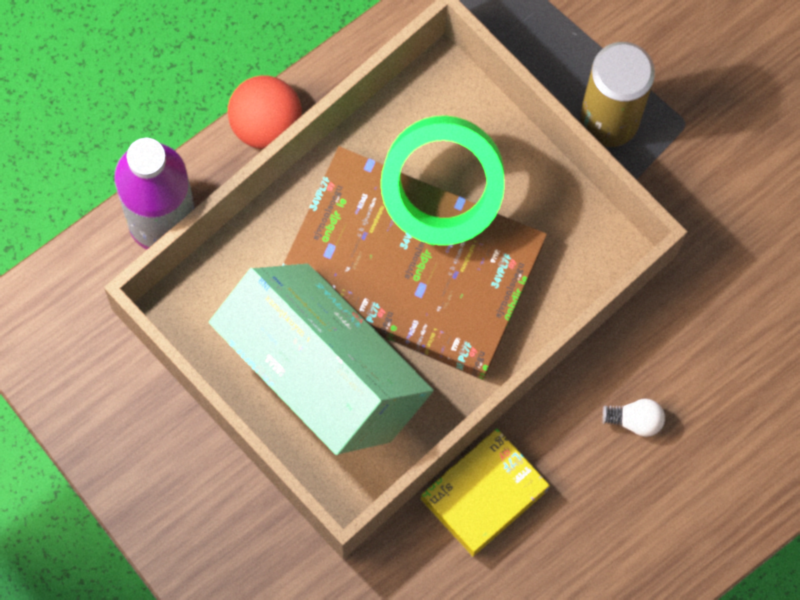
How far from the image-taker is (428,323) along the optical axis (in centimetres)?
226.2

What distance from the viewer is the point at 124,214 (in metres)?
2.258

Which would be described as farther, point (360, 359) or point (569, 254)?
point (569, 254)

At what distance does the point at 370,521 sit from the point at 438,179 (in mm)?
331

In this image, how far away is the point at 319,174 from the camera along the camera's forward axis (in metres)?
2.327

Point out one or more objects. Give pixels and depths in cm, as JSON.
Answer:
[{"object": "bottle", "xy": [152, 190], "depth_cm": 216.8}, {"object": "box", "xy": [320, 357], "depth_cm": 214.1}]

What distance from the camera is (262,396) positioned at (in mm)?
2274

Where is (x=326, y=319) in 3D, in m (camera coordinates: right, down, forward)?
(-0.061, 0.016, 2.181)

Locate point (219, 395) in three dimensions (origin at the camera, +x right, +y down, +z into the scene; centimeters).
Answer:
(-15.7, 8.3, 227.4)

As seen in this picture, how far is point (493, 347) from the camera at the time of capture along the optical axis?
88.87 inches

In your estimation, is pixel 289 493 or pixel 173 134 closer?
pixel 289 493

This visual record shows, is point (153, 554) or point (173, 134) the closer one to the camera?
point (153, 554)

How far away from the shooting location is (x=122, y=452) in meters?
2.263

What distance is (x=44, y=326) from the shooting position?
7.516 ft

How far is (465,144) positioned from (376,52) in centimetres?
13.0

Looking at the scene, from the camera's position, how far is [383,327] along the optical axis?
7.416 ft

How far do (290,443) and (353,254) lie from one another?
0.173 m

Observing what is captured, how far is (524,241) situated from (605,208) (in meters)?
0.090
